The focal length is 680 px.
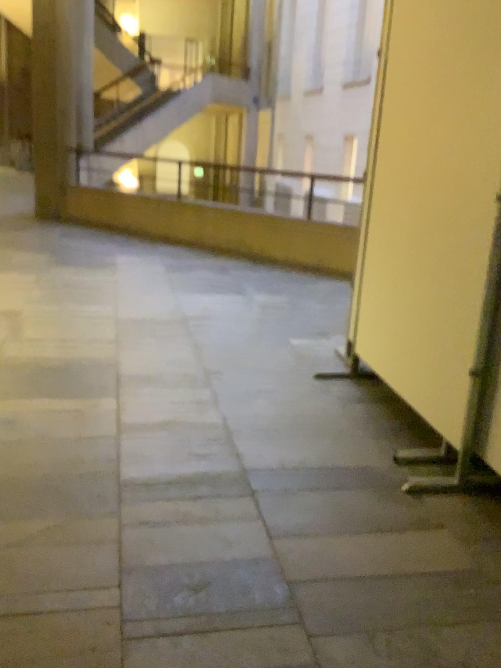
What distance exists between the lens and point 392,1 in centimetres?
315

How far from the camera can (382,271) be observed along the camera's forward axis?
3.25 metres

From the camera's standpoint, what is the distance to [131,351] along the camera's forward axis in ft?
12.4

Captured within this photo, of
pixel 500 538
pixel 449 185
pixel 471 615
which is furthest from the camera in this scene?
pixel 449 185

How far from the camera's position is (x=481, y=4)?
2342 mm

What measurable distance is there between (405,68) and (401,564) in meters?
2.13

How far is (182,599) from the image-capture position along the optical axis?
5.88ft

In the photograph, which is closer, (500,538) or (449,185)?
(500,538)

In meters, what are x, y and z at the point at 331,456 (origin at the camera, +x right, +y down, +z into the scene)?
(0.32, 0.48, 2.69)

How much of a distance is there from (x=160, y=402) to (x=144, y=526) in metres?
1.04

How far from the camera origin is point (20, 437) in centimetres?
267

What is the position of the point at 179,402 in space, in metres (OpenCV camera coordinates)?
(-0.33, 0.31, 3.12)

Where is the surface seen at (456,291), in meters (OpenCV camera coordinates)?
(0.76, -0.16, 2.51)

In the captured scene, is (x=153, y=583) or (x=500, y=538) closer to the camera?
(x=153, y=583)

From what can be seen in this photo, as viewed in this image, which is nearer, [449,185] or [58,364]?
[449,185]

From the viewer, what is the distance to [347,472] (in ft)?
8.41

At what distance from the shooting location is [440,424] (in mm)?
2638

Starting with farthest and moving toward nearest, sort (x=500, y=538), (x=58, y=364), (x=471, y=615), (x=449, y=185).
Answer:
(x=58, y=364)
(x=449, y=185)
(x=500, y=538)
(x=471, y=615)

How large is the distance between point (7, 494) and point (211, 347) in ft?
6.06

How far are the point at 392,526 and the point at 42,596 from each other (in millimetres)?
1091

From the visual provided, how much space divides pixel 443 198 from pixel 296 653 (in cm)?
174

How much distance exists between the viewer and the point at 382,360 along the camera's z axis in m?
3.27

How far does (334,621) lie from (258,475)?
0.81 meters
